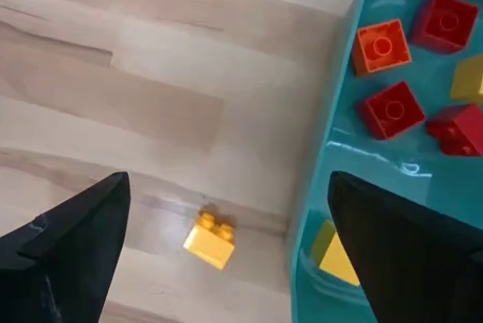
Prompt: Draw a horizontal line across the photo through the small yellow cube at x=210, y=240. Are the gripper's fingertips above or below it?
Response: Above

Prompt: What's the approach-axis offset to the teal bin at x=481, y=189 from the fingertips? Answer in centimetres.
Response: 12.9

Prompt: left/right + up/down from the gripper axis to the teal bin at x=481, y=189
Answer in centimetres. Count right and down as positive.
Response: 19.8, 7.6

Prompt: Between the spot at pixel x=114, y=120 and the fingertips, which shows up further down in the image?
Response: The fingertips

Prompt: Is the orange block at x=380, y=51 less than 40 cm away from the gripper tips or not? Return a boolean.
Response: True

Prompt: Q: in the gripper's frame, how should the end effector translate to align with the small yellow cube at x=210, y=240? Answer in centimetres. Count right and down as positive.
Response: -0.7, 9.7

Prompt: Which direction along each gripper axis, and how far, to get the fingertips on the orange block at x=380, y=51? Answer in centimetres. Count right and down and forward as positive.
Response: 11.8, -2.3, 15.9

